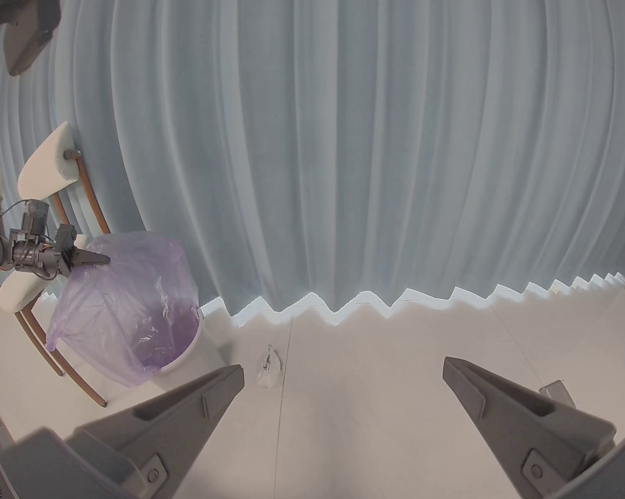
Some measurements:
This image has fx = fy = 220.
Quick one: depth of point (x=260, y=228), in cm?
58.5
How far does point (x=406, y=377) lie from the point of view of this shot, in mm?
522
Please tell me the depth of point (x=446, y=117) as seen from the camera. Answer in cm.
40.6
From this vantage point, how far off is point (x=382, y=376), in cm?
54.0
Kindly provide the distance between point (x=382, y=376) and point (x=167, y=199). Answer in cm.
83.4
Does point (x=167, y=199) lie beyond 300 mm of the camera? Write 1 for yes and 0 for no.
1
